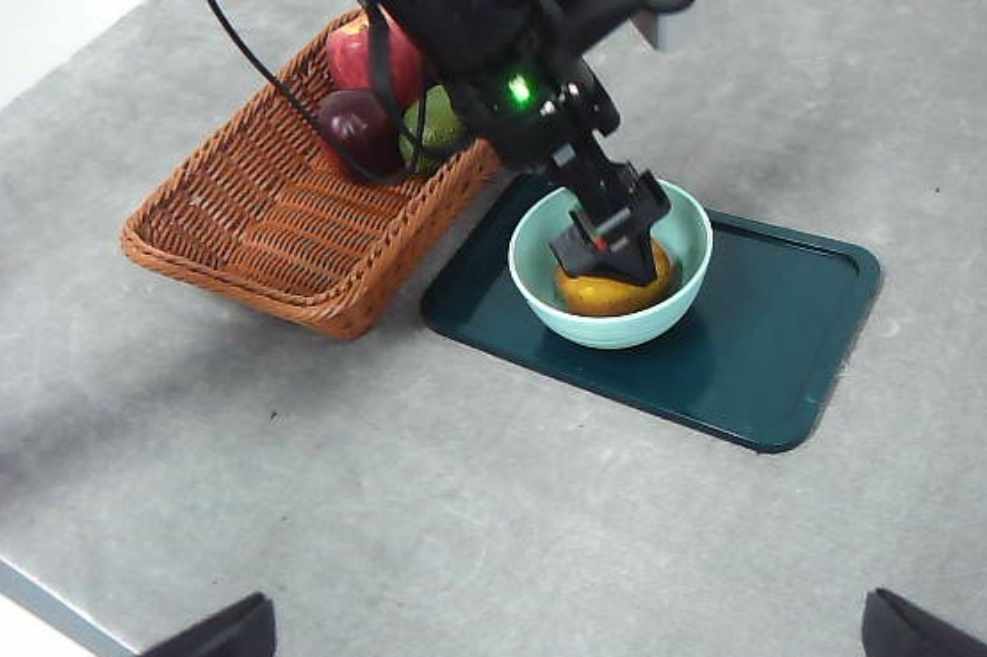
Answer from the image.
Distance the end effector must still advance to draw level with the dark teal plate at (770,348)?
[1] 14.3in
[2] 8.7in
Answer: 1
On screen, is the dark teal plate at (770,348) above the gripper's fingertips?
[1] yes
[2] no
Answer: 1
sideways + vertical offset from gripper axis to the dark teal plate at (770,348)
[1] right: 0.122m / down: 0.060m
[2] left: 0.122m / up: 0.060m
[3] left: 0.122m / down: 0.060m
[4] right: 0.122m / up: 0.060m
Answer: 1
